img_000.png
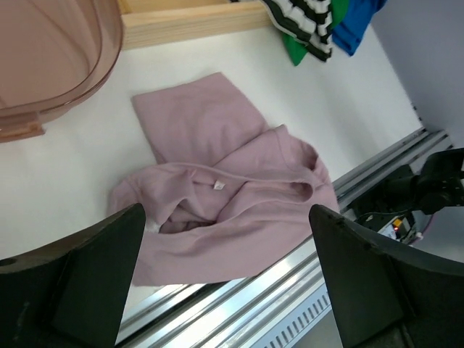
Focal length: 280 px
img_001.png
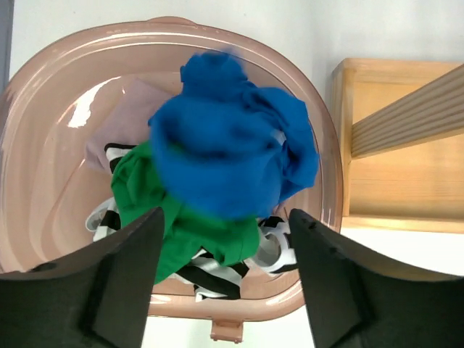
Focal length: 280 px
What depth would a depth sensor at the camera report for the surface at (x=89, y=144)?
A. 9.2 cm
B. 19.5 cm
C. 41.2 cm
C. 41.2 cm
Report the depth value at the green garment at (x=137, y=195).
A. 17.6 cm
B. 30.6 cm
B. 30.6 cm
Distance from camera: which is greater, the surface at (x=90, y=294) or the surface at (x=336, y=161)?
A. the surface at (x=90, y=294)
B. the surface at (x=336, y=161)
B. the surface at (x=336, y=161)
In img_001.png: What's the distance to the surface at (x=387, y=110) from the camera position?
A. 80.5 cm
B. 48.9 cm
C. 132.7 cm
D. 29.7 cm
D. 29.7 cm
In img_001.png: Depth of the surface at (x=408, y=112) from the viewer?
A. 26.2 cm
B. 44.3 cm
A. 26.2 cm
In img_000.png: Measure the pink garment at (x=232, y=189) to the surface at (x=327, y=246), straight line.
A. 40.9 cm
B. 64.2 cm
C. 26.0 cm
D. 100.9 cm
C. 26.0 cm
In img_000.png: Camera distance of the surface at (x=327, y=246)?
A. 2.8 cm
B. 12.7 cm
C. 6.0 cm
B. 12.7 cm
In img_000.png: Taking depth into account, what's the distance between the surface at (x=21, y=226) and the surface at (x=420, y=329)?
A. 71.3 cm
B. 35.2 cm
B. 35.2 cm
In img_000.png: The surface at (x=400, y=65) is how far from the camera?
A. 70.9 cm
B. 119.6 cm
A. 70.9 cm
